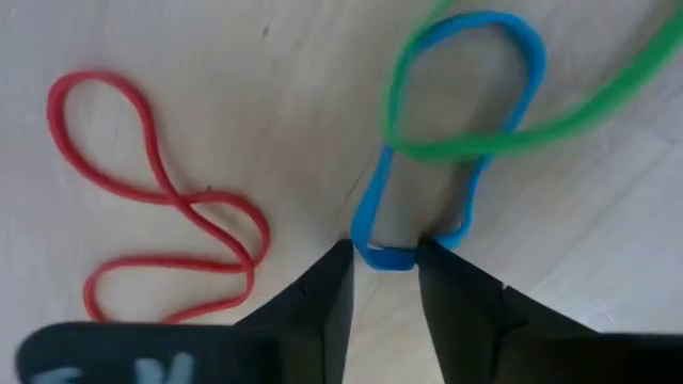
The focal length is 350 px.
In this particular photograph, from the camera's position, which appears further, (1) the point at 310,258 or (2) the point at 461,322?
(1) the point at 310,258

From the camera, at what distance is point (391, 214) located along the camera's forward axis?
9.6 centimetres

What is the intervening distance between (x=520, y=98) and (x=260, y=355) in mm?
76

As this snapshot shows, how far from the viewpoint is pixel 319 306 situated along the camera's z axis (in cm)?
6.4

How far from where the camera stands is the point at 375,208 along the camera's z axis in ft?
0.310

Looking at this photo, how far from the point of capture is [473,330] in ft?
0.222

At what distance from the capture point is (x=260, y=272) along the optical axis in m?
0.109

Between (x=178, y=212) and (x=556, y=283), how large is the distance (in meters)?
0.113

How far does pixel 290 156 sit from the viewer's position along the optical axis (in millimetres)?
91

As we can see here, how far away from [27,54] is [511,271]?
0.141m

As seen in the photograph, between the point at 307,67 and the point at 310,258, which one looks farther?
the point at 310,258

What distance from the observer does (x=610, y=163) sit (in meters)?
0.084

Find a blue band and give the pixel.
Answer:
[421,213]

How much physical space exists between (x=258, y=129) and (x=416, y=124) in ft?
0.130

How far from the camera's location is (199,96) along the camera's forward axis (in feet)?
0.281

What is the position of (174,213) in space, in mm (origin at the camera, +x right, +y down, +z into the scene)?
(-50, 5, 102)

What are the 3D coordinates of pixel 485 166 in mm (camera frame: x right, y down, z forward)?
(35, -7, 86)
